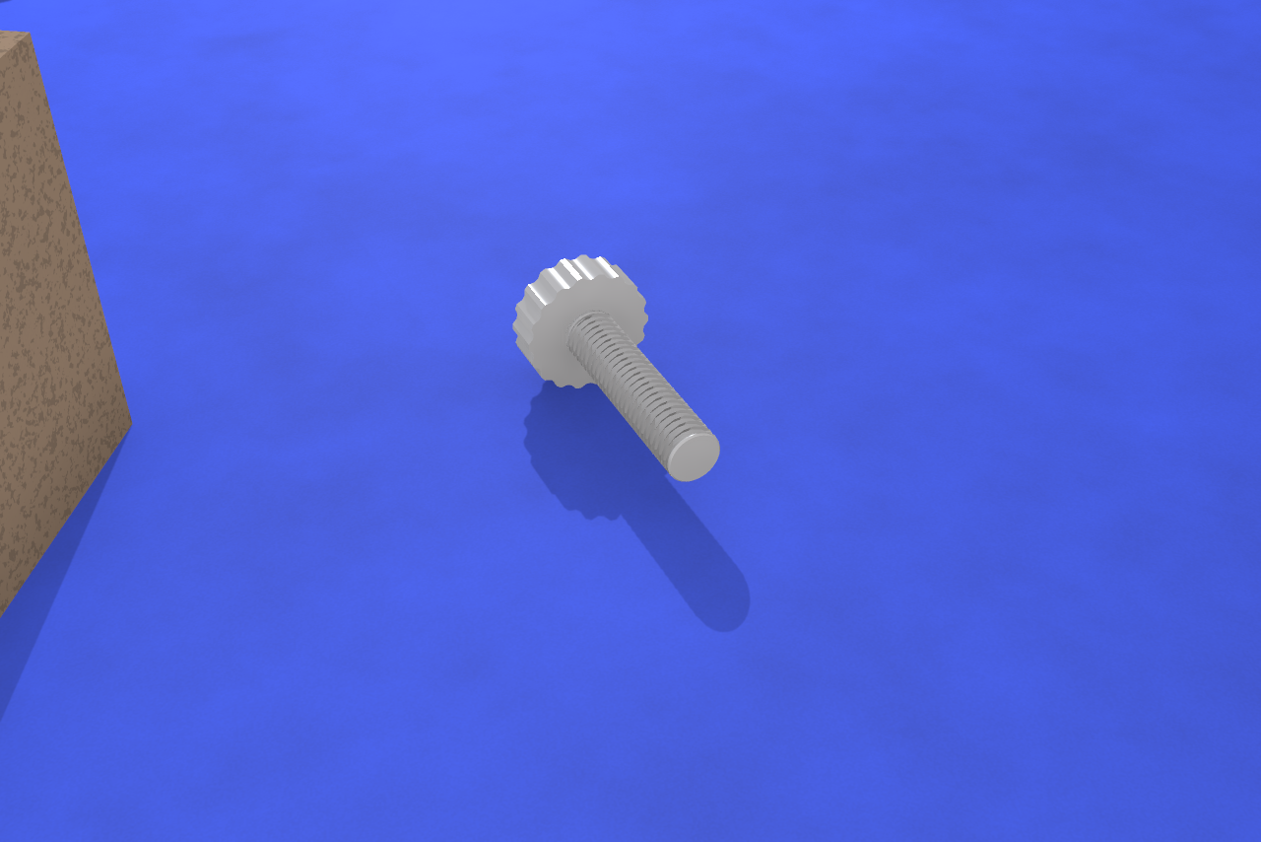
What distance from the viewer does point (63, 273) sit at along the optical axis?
15.55 inches

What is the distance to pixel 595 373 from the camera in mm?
427

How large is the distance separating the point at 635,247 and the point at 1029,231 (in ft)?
0.447

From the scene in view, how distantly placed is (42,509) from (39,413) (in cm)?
2.6

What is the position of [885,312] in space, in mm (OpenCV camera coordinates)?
(81, -35, 485)

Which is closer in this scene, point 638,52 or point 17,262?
point 17,262

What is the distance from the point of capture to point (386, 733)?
349mm

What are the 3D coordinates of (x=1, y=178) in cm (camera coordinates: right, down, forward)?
(-15.0, -5.8, 36.2)

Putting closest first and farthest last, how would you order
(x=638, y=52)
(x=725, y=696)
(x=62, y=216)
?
(x=725, y=696) → (x=62, y=216) → (x=638, y=52)

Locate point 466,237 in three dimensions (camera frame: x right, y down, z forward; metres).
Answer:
(-0.056, -0.063, 0.524)

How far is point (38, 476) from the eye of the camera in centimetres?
39.2

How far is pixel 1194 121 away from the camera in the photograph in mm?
588

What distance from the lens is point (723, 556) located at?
39.6cm

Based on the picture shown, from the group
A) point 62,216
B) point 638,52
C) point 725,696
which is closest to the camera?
point 725,696

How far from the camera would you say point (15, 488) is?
38.1cm

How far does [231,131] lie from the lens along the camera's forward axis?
587 millimetres

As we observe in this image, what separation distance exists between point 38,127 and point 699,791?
0.227 metres

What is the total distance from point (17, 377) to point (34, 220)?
0.129 feet

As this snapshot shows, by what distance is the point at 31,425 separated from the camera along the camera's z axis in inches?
15.19

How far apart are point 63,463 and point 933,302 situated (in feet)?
0.876

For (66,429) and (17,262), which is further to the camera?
(66,429)

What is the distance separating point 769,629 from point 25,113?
0.221m
